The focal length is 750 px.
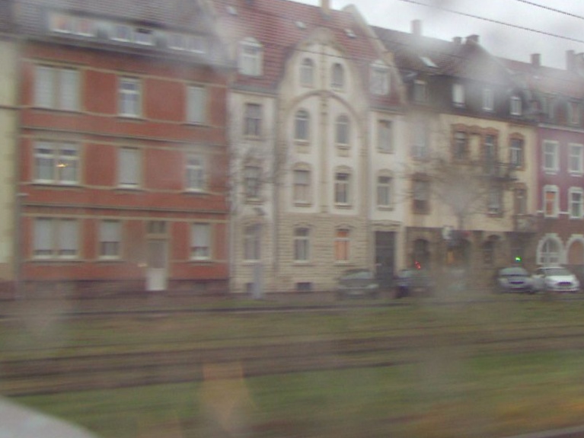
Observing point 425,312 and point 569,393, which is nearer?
point 569,393

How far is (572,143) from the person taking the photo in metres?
55.9

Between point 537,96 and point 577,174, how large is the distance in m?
6.49

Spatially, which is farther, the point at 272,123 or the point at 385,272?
the point at 385,272

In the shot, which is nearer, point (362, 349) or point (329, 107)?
point (362, 349)

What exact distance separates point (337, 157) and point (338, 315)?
2759 centimetres

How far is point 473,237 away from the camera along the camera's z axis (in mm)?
49772

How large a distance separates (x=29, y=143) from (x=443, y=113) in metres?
26.1

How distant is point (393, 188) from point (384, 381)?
3921 centimetres

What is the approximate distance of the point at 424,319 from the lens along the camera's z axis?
1716 centimetres

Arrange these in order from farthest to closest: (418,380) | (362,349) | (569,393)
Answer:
(362,349) → (418,380) → (569,393)

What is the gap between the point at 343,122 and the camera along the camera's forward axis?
148ft

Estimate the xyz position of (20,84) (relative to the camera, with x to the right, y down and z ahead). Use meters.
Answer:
(-12.76, -6.06, 35.55)

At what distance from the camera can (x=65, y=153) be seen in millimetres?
36693

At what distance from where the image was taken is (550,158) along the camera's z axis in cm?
5458

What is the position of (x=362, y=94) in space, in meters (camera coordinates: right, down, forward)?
(4.31, -7.27, 45.66)

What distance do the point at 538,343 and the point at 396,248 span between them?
34.3m

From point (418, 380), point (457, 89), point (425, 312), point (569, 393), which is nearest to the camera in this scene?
point (569, 393)

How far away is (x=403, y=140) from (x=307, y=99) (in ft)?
24.3

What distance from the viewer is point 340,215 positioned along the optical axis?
44477 mm

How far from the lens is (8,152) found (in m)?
35.2

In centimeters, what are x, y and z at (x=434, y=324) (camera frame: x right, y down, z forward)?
(312, 221, 1629)

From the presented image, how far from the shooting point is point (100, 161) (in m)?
37.5
